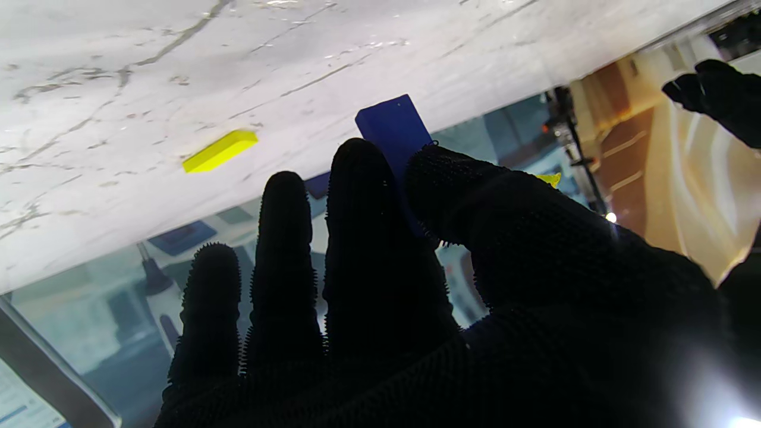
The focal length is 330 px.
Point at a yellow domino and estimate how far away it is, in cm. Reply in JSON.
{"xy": [239, 140], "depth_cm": 18.2}
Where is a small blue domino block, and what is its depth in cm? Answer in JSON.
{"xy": [384, 132], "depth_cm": 11.0}
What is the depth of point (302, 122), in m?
0.212
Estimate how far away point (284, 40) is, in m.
0.117
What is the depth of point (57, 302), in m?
0.462
